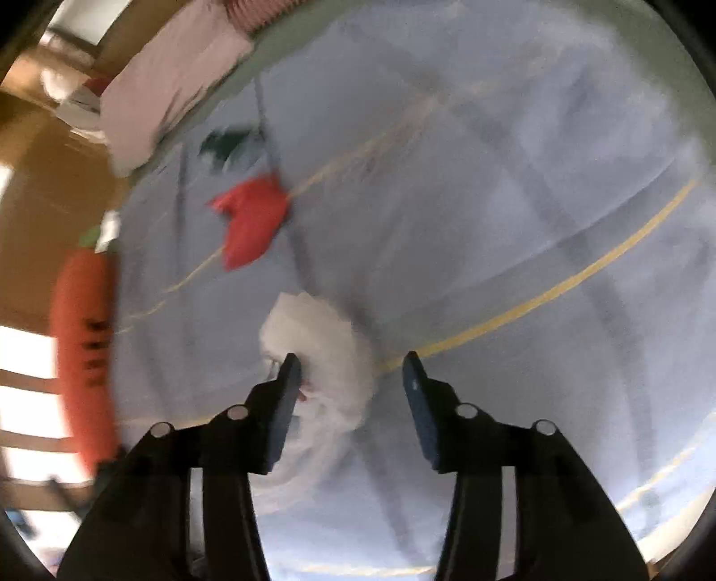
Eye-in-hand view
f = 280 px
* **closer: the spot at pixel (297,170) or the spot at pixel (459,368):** the spot at pixel (459,368)
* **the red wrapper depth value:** 18.7 cm
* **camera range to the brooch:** brooch not found
